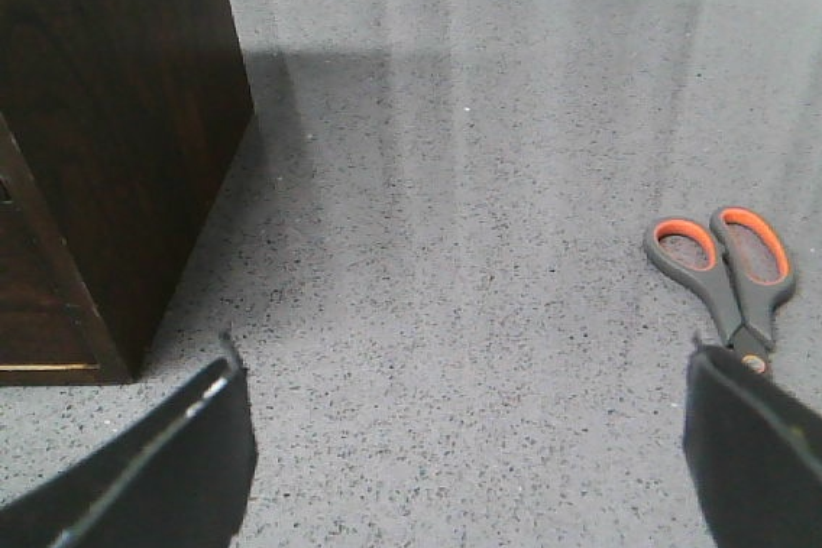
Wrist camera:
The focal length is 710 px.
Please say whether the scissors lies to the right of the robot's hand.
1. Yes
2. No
1
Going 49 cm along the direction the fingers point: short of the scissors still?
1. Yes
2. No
2
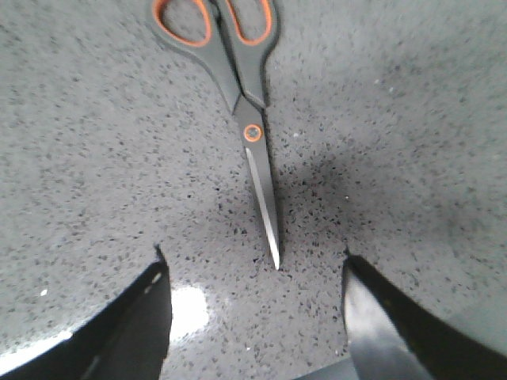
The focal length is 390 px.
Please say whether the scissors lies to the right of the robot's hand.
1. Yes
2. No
2
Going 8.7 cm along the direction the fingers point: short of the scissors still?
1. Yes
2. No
1
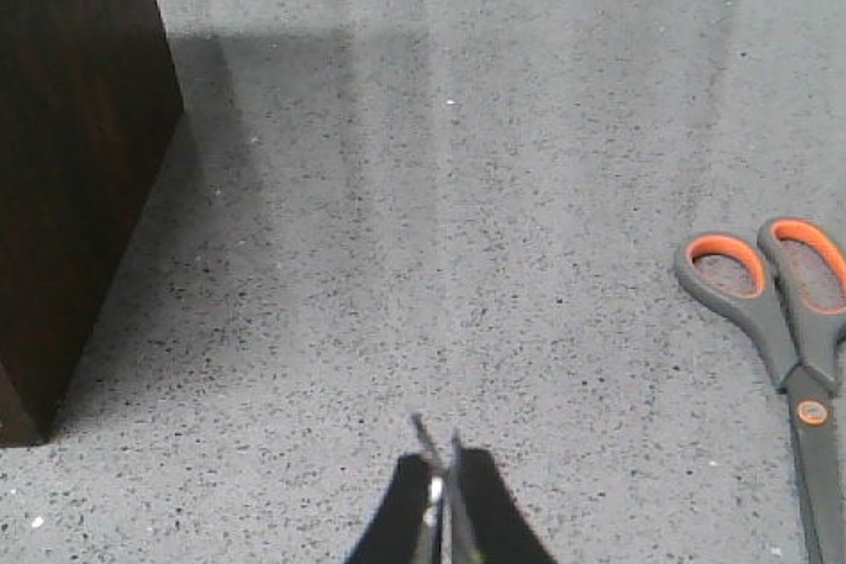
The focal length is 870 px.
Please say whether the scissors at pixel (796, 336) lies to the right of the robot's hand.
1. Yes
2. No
1
